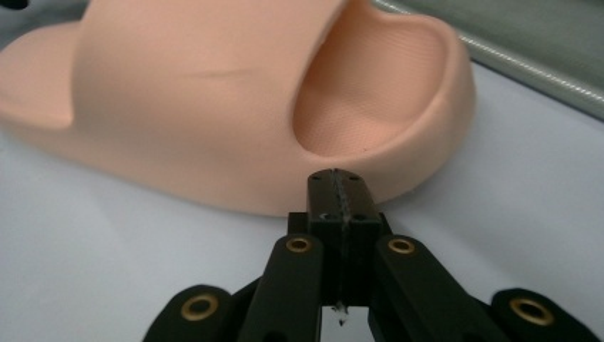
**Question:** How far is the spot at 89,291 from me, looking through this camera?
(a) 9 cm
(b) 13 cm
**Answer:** b

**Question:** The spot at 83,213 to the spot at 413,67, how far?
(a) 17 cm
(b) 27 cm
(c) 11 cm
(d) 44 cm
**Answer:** a

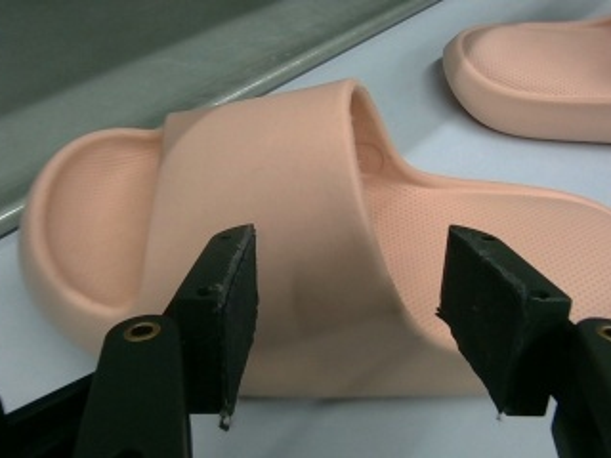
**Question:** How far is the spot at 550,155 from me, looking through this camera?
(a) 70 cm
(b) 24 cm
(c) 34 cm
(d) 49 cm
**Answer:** b

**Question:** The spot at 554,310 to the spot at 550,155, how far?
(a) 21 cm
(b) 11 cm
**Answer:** a

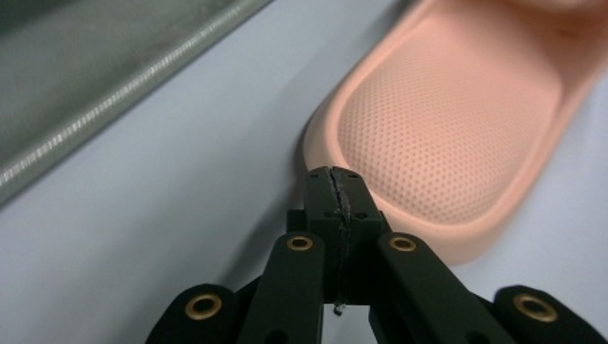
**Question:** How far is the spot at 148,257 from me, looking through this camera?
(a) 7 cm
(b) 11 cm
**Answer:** b

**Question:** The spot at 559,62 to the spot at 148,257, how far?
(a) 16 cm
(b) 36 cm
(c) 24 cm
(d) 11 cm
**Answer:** c

